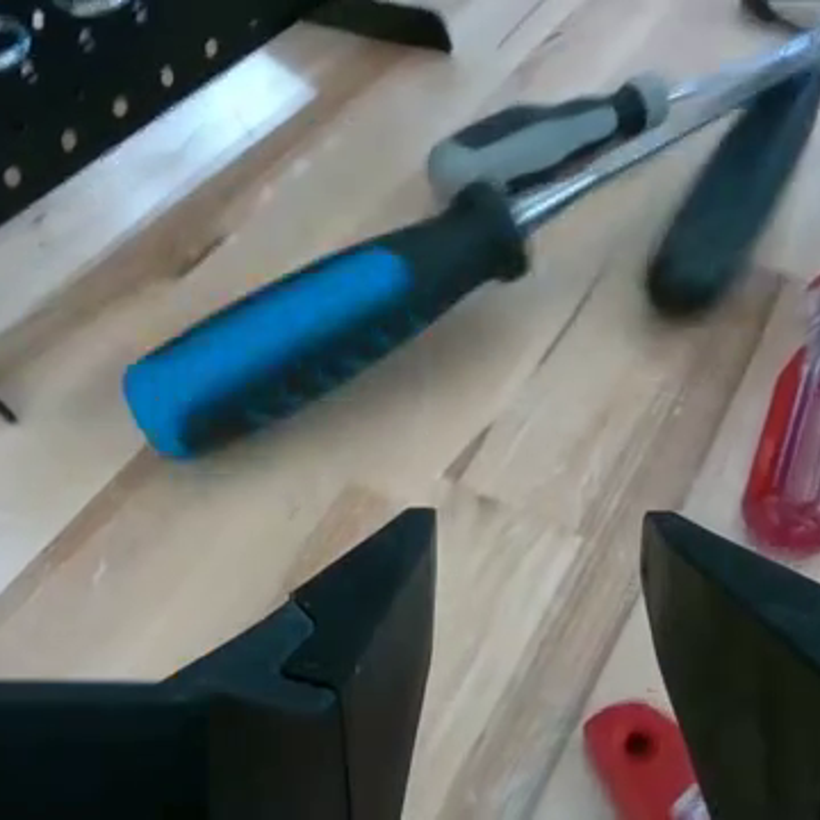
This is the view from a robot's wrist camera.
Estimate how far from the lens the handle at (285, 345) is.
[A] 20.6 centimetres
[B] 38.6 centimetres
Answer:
[A] 20.6 centimetres
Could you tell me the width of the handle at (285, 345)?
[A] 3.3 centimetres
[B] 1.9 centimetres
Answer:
[A] 3.3 centimetres
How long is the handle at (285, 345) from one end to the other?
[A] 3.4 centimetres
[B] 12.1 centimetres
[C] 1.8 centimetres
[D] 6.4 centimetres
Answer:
[B] 12.1 centimetres
